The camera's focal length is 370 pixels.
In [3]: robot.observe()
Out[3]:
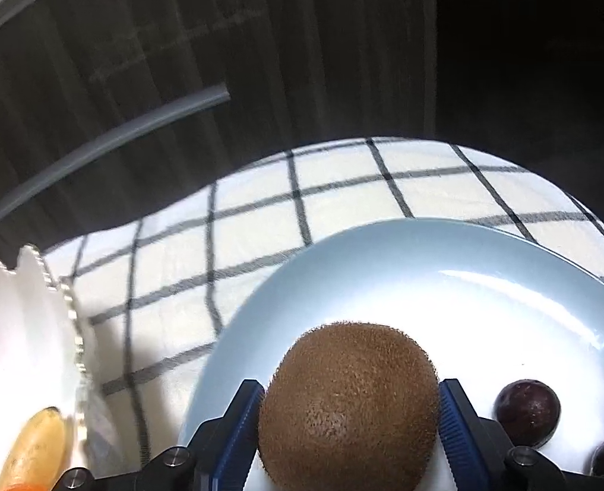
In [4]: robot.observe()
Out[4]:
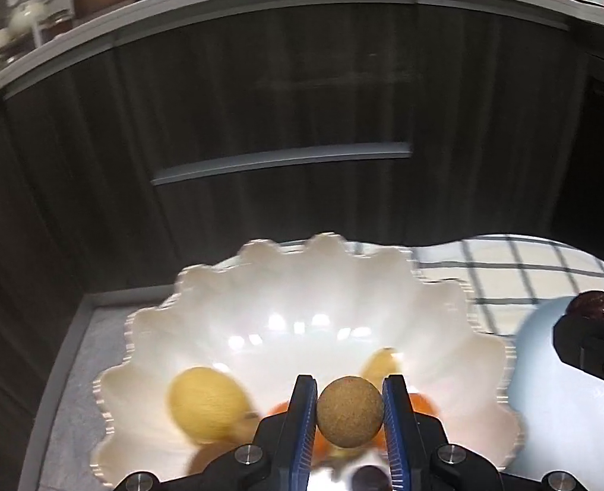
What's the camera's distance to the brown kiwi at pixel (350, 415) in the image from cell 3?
Roughly 8.7 cm.
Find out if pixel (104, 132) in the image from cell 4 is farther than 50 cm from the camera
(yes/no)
yes
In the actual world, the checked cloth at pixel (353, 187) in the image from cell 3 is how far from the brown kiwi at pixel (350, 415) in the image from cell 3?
My estimate is 17.9 cm.
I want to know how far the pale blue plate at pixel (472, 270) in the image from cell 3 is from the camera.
That's 16.2 cm.
